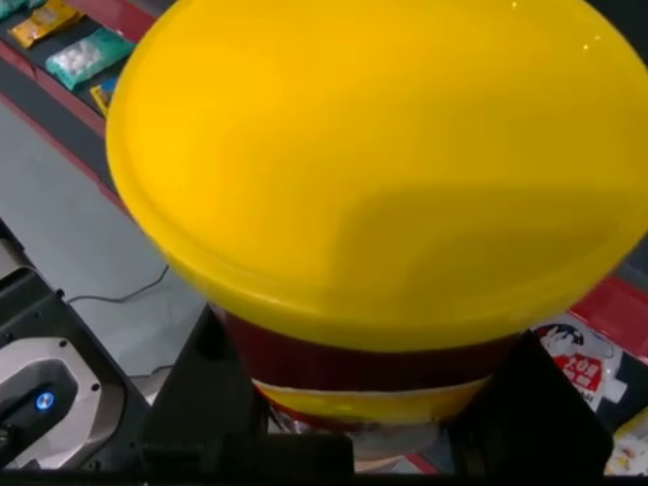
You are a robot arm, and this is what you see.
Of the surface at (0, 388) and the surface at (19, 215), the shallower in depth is the surface at (0, 388).
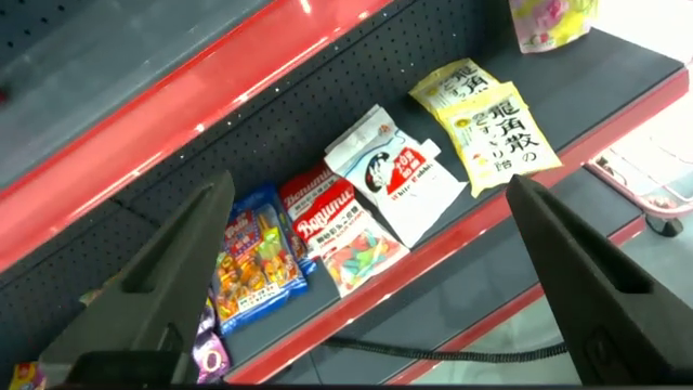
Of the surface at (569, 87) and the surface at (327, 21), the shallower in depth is the surface at (327, 21).
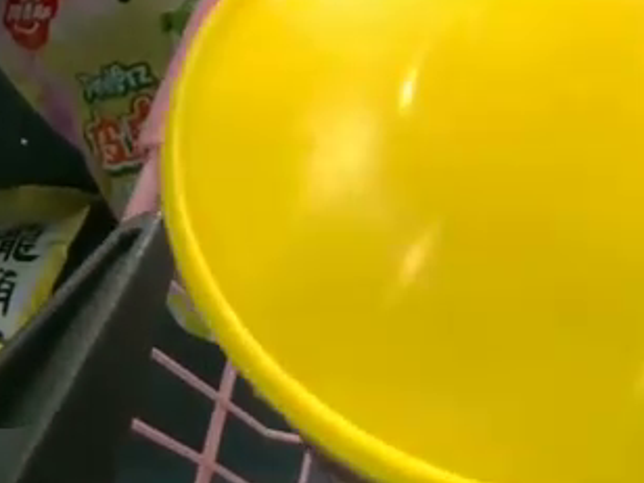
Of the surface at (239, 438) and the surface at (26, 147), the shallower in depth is the surface at (239, 438).
